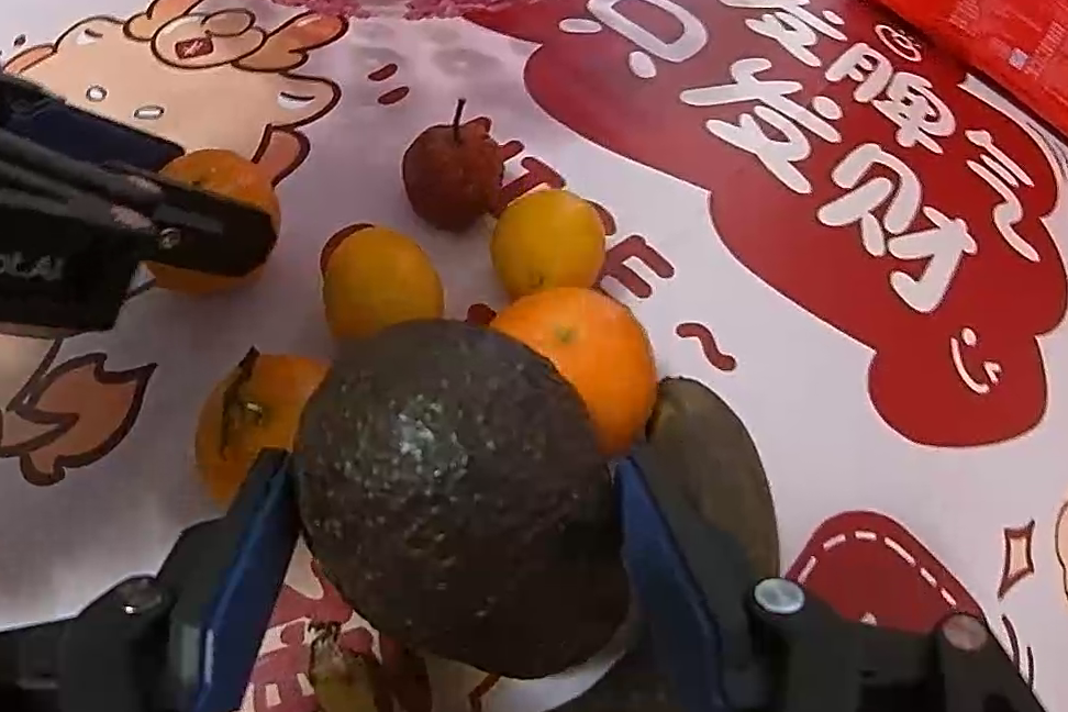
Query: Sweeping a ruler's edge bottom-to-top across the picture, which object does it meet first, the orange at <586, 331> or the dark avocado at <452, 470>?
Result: the dark avocado
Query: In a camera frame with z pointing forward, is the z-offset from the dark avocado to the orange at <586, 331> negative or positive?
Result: positive
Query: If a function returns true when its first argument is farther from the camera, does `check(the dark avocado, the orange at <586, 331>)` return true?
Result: no
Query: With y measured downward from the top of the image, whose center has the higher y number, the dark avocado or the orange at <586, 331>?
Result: the dark avocado
